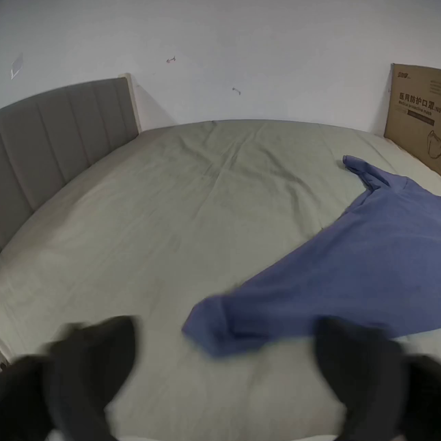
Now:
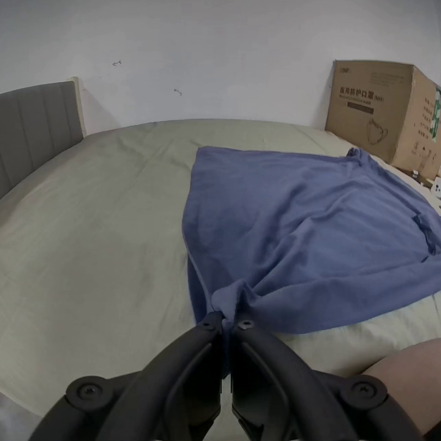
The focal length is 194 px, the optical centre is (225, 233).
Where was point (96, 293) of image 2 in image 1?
[186, 327]
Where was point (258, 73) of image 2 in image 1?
[317, 74]
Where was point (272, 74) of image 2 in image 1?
[332, 76]
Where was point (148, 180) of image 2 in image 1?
[224, 195]
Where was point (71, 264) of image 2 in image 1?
[152, 290]
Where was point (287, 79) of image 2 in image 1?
[347, 81]
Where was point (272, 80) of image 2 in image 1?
[332, 82]
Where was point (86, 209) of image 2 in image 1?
[160, 223]
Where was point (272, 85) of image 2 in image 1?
[332, 87]
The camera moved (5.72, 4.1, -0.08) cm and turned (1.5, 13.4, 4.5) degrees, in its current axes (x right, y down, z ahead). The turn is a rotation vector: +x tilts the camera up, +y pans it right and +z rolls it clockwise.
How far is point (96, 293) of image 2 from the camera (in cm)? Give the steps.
In image 1: (186, 327)
Lens distortion: too large to triangulate
Depth by eye ≈ 15.7 cm
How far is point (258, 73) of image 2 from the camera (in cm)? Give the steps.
In image 1: (317, 74)
Lens distortion: too large to triangulate
Depth by eye ≈ 83.0 cm
